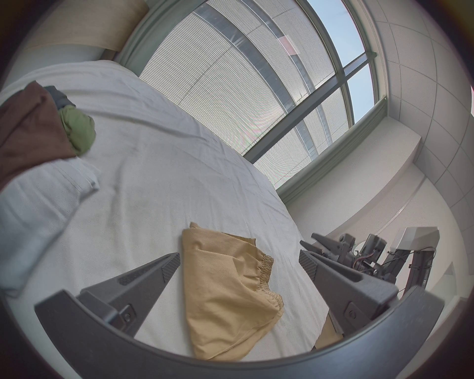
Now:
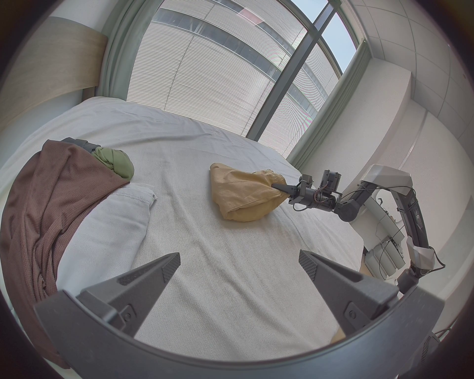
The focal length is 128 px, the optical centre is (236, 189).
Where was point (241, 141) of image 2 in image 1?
[236, 158]
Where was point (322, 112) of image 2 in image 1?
[322, 156]
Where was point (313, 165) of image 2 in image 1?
[299, 204]
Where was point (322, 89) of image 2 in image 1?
[329, 134]
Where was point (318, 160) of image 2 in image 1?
[305, 200]
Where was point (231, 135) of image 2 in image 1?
[228, 149]
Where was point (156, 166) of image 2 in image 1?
[121, 149]
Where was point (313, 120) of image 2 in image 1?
[312, 161]
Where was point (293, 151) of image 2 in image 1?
[284, 185]
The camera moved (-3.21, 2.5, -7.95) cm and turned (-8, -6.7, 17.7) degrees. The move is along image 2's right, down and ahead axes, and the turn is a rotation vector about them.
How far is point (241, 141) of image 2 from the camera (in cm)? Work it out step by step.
In image 1: (236, 158)
Lens distortion: small
Without the rotation = (236, 158) rotated by (8, 6.7, -17.7) degrees = (238, 138)
Shift in x = 238 - 241 = -3 px, too small to triangulate
Depth ~ 107.5 cm
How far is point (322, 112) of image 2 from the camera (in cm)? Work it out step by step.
In image 1: (322, 156)
Lens distortion: too large to triangulate
Depth ~ 136.9 cm
